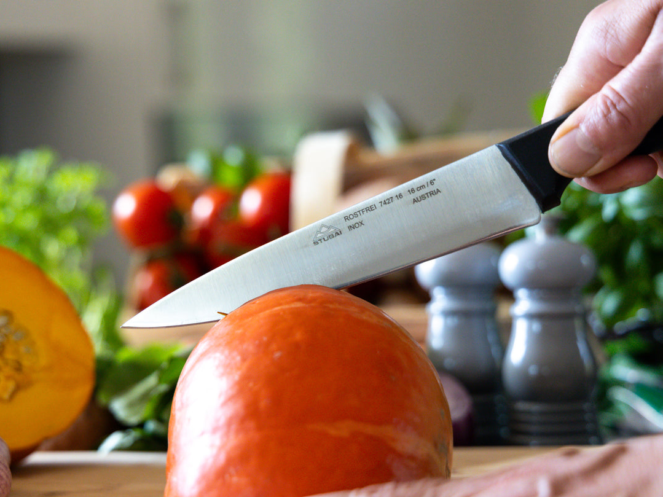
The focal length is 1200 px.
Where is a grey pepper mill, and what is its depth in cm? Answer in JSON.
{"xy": [549, 341], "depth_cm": 56.4}
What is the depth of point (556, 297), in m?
0.566
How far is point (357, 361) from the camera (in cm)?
42.1
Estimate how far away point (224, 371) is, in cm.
42.5
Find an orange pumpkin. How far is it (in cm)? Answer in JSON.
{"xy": [299, 408], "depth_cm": 41.2}
